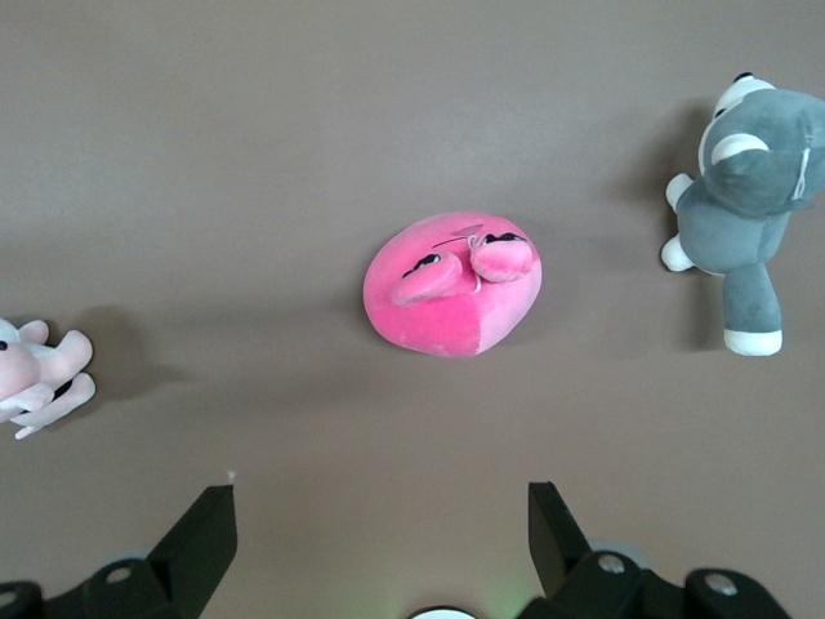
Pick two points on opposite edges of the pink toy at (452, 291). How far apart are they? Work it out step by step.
True size ≈ 14.6 cm
Endpoints: (452, 213), (452, 356)
Size in pixels = 356 - 213 = 143 px
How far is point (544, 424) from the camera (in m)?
0.64
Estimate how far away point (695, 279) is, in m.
0.60
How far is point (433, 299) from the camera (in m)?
0.46
